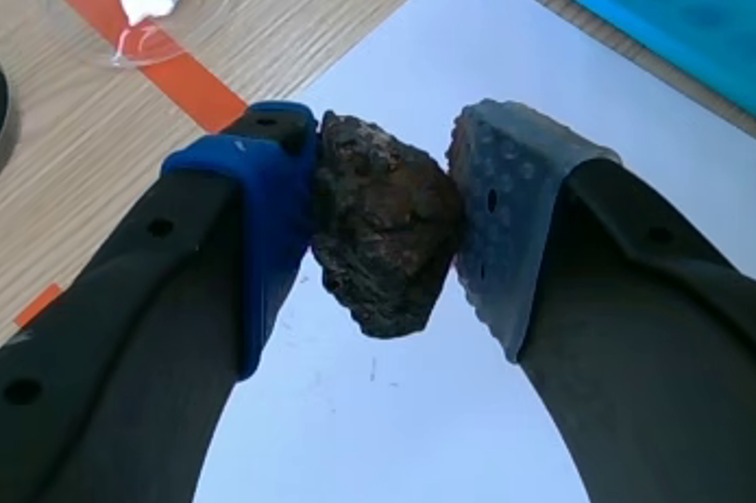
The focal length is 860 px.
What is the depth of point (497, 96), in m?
0.338
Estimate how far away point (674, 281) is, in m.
0.093
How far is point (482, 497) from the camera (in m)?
0.267
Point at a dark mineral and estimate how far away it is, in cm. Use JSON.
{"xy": [391, 214], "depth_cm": 14.0}
